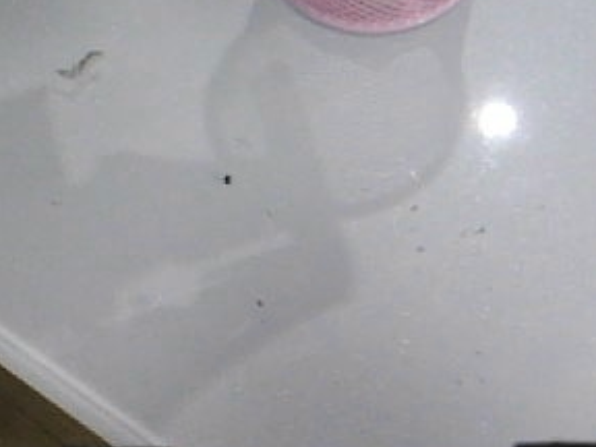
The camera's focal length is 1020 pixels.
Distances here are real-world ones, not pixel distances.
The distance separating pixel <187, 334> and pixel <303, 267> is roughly 4.3 centimeters.
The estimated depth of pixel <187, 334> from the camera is 32.6 centimeters.
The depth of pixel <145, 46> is 38.0 centimeters.
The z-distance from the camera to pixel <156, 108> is 36.7 centimeters.
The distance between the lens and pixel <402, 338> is 31.9 centimeters.
